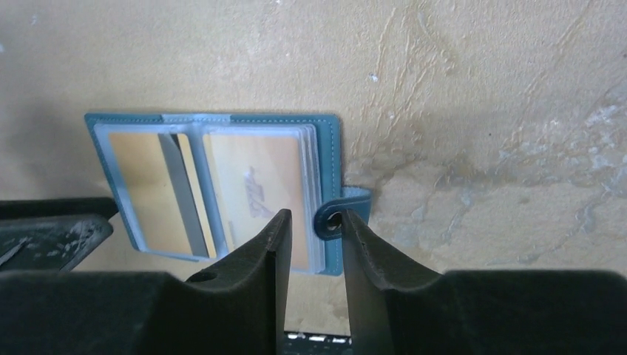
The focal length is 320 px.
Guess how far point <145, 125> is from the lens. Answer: Around 19.0 cm
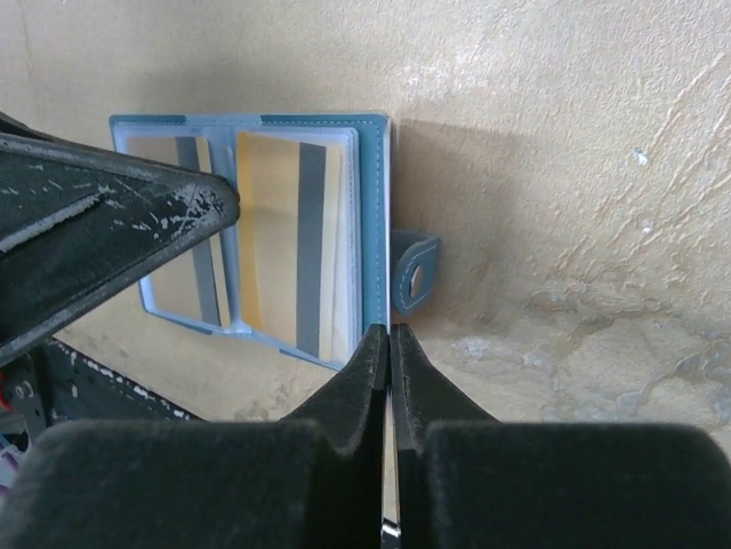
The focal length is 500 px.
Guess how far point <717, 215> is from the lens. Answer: Around 12.5 cm
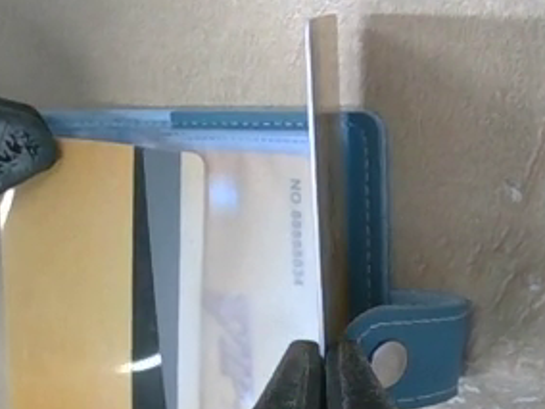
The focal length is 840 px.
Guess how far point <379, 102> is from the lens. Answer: Around 18.0 cm
